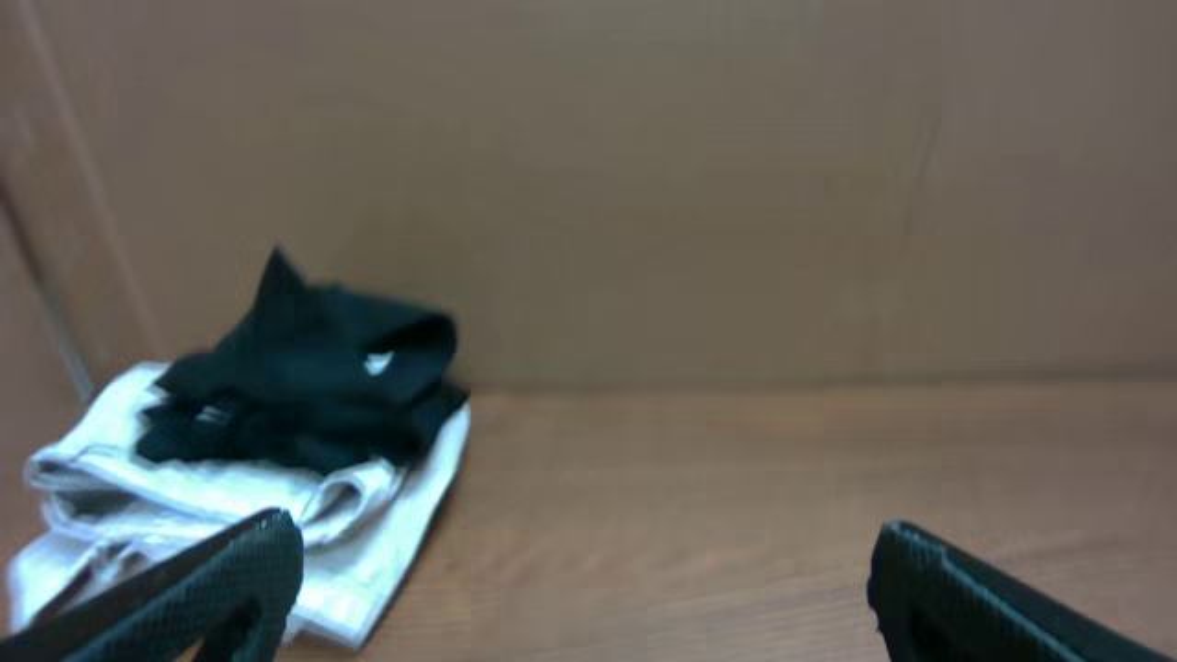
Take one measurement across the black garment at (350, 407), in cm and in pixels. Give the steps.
True size: about 18.3 cm
Edges: (208, 353), (431, 439)
Apparent size = sqrt((431 - 208)^2 + (439 - 353)^2) = 239 px
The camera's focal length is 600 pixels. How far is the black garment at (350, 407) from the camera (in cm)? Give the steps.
Distance = focal length * true size / apparent size = 600 * 18.3 / 239 = 45.9 cm
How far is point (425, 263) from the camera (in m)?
0.614
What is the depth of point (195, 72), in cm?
52.1
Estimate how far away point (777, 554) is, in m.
0.469
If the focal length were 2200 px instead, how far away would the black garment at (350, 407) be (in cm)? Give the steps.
Distance = focal length * true size / apparent size = 2200 * 18.3 / 239 = 168.5 cm
